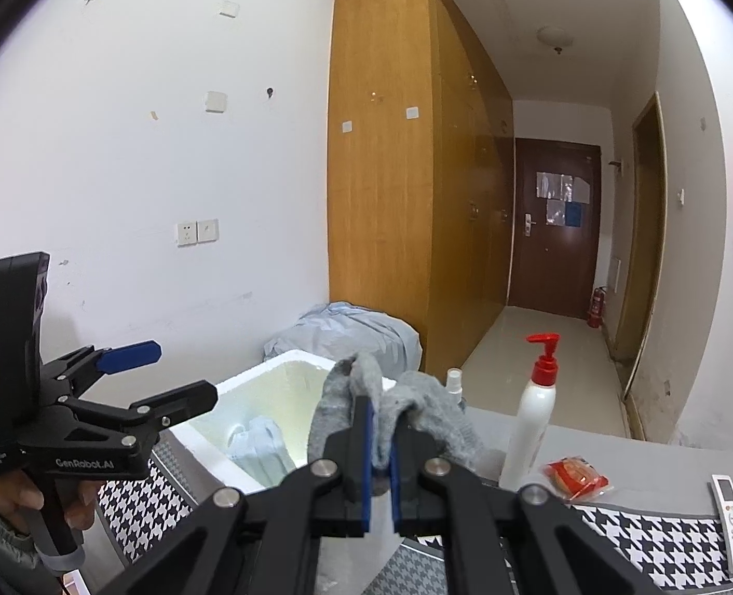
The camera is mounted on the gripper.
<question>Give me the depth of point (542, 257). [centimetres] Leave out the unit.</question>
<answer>324.9</answer>
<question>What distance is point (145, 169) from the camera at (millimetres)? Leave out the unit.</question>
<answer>827</answer>
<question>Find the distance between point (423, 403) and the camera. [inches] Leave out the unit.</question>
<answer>4.5</answer>
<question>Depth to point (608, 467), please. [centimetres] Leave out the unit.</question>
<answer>30.1</answer>
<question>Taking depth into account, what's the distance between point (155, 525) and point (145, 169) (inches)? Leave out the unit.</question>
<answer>41.2</answer>
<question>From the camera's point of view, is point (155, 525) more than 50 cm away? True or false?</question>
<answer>False.</answer>
